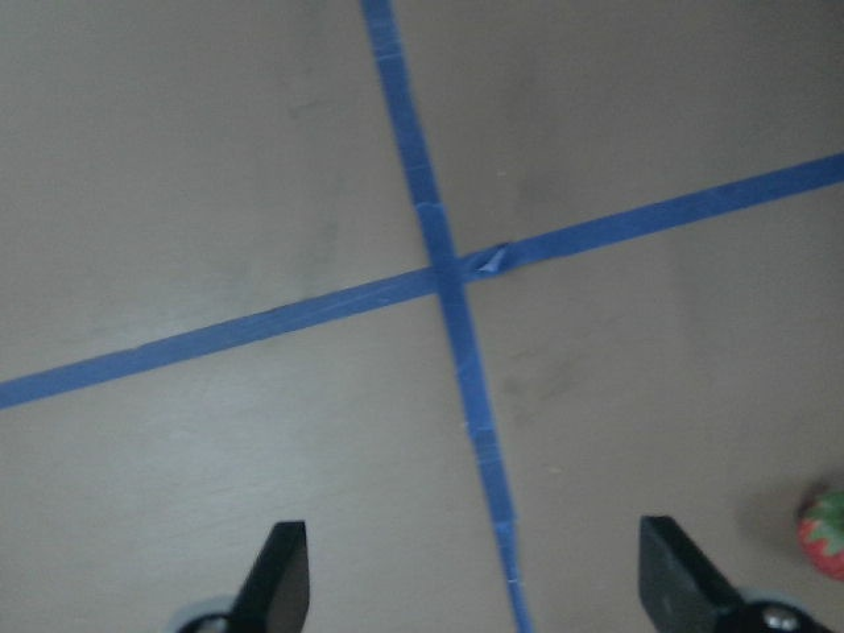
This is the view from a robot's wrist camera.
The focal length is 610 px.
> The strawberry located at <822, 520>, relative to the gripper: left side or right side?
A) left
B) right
B
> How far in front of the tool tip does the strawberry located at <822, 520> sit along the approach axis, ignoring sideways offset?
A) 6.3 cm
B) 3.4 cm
A
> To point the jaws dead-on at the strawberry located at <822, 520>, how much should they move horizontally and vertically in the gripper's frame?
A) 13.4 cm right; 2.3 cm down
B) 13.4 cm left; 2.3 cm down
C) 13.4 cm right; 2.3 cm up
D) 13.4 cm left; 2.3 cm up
A
